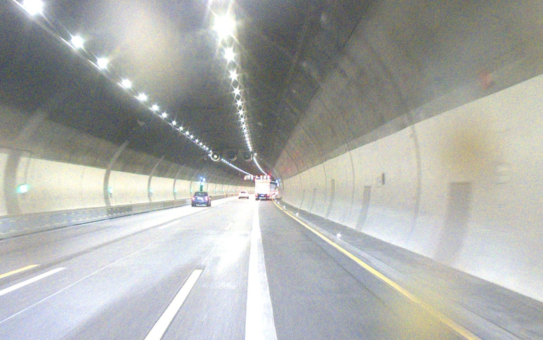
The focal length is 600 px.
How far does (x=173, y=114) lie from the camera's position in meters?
52.4

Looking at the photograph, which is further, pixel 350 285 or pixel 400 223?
pixel 400 223

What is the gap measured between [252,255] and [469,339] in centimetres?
836

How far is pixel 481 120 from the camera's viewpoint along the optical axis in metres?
10.9

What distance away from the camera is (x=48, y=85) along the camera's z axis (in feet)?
95.2

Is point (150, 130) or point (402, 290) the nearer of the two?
point (402, 290)

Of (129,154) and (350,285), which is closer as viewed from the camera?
(350,285)

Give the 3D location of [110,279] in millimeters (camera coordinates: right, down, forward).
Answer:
(-2740, 1765, 10211)

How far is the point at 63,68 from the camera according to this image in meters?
28.4

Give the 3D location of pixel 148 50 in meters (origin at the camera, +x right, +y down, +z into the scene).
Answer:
(-6.12, -5.64, 30.18)

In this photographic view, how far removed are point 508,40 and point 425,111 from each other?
4.88 meters

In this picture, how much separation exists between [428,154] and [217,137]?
6484cm

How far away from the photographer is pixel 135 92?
128 feet

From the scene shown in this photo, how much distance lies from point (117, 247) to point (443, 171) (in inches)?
336

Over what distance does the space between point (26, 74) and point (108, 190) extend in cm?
2664

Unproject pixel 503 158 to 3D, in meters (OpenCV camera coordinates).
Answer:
(3.88, -0.18, 10.10)

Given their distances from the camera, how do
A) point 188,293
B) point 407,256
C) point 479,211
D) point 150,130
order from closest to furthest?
point 188,293, point 479,211, point 407,256, point 150,130

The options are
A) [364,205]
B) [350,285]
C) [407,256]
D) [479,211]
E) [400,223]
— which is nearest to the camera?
[350,285]

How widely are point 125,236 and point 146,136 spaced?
119 ft

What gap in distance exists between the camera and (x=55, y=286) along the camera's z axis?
9365 mm

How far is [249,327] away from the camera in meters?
6.79

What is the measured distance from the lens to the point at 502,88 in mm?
9728

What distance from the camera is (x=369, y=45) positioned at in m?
15.2
